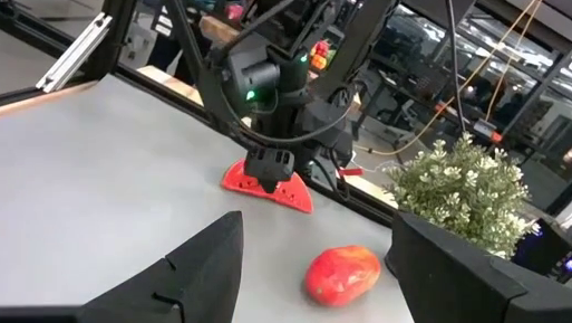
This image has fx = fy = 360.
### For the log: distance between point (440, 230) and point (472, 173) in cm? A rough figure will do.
roughly 38 cm

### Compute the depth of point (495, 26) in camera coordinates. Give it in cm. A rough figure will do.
Depth: 367 cm.

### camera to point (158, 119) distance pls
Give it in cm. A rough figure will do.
Close to 59 cm.

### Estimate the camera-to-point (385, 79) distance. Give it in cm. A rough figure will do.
I'd say 397 cm.

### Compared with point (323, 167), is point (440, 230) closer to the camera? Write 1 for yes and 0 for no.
1

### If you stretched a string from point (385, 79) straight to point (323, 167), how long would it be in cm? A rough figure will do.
It comes to 360 cm.

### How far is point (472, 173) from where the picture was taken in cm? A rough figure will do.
Roughly 42 cm.

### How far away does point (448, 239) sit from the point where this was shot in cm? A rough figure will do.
Around 8 cm.

